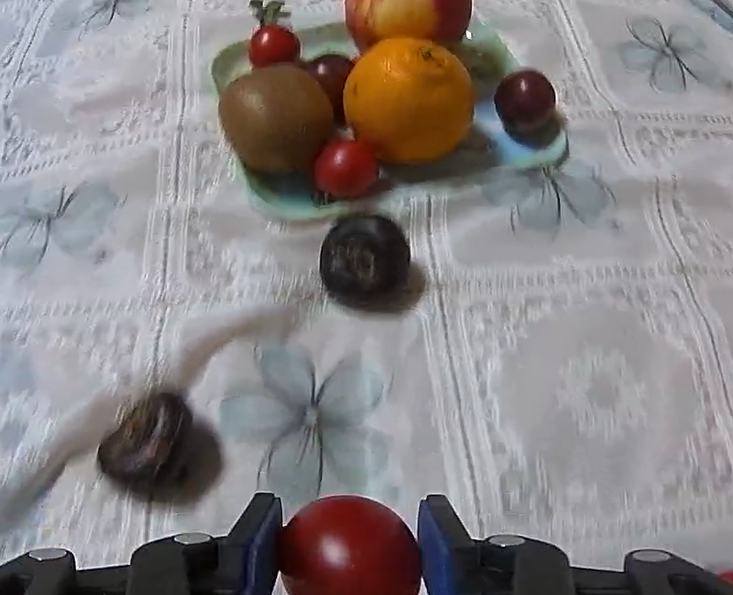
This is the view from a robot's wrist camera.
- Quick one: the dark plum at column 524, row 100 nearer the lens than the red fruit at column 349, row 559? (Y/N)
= N
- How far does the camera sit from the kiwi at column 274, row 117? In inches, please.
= 12.9
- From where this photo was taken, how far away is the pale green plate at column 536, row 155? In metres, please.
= 0.375
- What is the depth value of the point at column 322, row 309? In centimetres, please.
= 31.2
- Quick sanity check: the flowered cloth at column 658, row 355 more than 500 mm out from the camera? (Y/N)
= N
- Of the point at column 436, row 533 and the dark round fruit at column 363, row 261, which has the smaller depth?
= point at column 436, row 533
